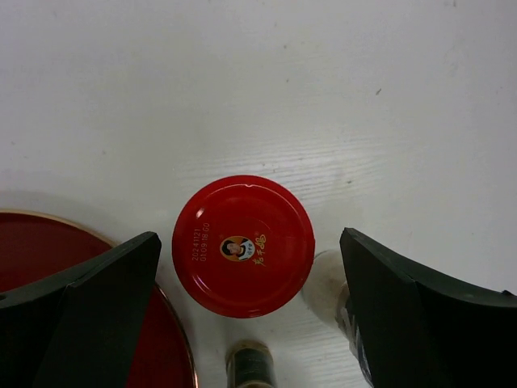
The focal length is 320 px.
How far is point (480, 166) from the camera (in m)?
0.302
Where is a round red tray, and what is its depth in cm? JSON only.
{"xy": [40, 244], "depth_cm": 26.0}
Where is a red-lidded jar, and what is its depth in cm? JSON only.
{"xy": [243, 238], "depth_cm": 14.4}
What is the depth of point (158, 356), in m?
0.263
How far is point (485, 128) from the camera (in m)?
0.305
